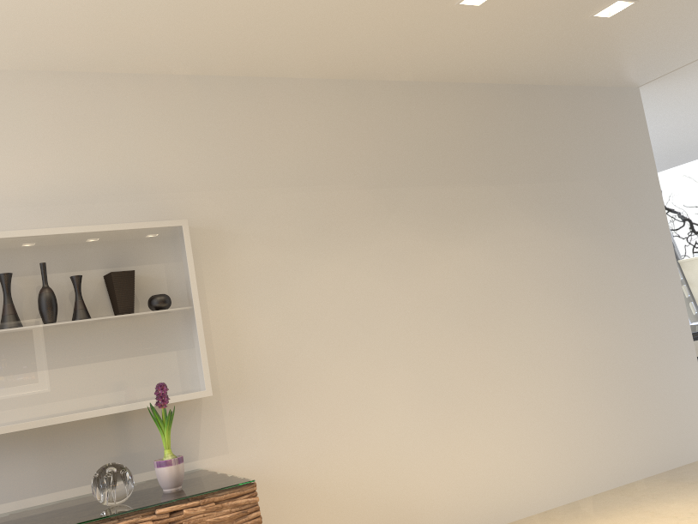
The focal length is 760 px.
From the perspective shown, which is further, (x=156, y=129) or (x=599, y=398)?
(x=599, y=398)

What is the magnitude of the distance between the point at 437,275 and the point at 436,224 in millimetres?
337

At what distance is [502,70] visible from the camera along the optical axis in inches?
203

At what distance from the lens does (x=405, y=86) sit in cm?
500

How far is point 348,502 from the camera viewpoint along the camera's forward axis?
14.1ft

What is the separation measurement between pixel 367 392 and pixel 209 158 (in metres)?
1.63

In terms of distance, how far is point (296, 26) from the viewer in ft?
12.8

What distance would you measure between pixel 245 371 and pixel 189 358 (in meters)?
0.41

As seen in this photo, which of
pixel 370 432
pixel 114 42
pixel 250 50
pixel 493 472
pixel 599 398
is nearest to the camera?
pixel 114 42

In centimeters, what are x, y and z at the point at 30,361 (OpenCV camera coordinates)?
(-147, 46, 347)

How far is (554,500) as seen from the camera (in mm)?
4997

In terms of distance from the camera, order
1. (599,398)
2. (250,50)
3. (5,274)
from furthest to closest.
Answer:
1. (599,398)
2. (250,50)
3. (5,274)

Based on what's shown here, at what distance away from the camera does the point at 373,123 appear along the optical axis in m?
4.83

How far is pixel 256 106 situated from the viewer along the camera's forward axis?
14.6 feet

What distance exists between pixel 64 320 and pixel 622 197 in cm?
416

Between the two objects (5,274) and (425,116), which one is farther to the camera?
(425,116)

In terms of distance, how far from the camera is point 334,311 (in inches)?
176

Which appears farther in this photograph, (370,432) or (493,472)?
(493,472)

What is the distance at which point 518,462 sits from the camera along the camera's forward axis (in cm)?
491

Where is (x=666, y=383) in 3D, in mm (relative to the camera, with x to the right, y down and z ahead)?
(2350, 901, 5687)

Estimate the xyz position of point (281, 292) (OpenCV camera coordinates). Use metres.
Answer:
(-0.38, 0.18, 4.32)

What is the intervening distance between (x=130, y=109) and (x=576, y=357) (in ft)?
11.0

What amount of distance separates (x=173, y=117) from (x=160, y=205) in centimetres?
52
